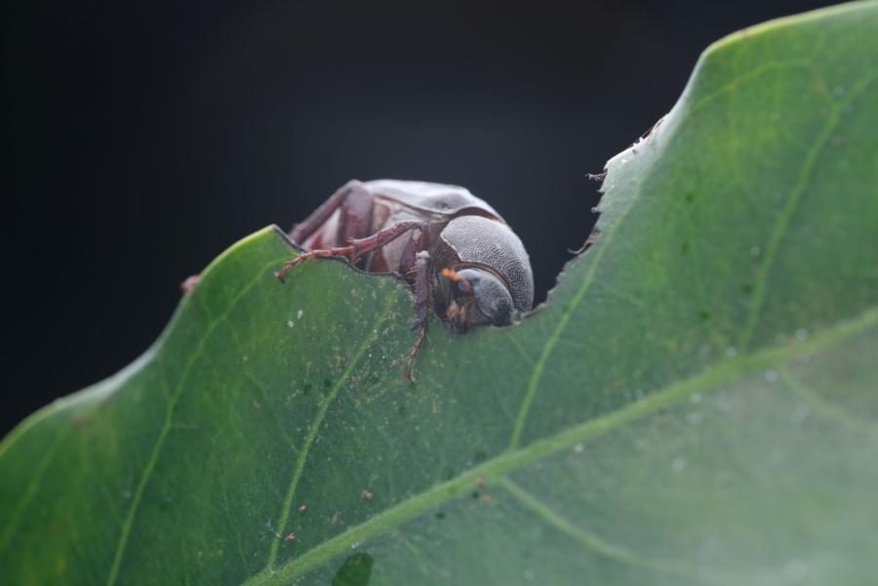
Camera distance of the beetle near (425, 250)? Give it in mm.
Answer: 70 mm
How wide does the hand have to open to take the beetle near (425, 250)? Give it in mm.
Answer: 11 mm
